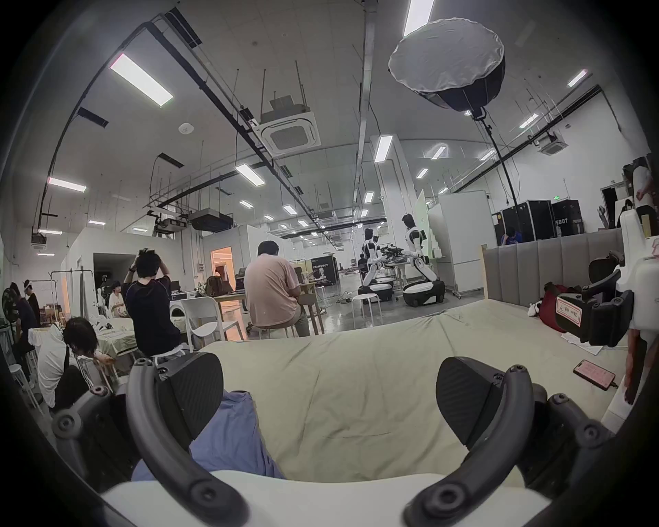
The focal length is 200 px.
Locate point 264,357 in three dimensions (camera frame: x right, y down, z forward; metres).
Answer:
(-0.329, 0.473, 0.882)

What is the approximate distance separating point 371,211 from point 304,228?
306.8 cm

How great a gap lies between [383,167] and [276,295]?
6011mm

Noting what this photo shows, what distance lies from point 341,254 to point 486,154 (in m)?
7.914

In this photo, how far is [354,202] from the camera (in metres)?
8.368

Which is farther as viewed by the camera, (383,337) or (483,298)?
(483,298)

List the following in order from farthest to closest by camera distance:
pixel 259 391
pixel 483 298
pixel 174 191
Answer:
pixel 174 191 → pixel 483 298 → pixel 259 391

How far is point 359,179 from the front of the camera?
7030 millimetres

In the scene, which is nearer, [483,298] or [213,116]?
[483,298]

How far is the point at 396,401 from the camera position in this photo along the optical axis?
1.436ft

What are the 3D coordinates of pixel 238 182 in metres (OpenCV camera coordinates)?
(-3.669, -3.276, 6.852)

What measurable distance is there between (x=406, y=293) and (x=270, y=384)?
278.1cm

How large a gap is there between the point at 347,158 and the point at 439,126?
143.36 inches

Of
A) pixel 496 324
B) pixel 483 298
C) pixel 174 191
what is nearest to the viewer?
pixel 496 324

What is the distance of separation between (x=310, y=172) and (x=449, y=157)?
5766 millimetres

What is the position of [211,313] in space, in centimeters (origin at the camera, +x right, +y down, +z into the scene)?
(-105.7, 44.0, 150.8)

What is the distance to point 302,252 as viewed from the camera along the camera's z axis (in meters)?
8.375

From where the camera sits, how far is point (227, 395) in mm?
508

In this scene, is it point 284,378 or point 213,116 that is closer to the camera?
point 284,378

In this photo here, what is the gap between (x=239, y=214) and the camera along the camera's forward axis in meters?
7.625

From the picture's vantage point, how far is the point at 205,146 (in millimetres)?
4442

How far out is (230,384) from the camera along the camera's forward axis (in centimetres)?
61.5

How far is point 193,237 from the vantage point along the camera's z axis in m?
6.477
